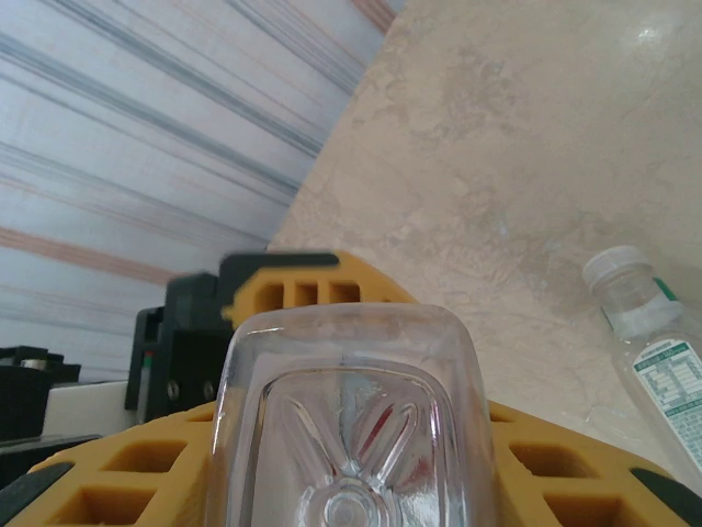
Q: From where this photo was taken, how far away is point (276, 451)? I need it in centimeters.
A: about 6.7 centimeters
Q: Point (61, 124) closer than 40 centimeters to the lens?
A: no
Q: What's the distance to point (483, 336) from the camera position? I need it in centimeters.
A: about 38.1 centimeters
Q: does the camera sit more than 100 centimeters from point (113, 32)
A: no
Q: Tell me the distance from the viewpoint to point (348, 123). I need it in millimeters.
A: about 612 millimeters
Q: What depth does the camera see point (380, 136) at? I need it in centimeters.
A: about 55.5 centimeters
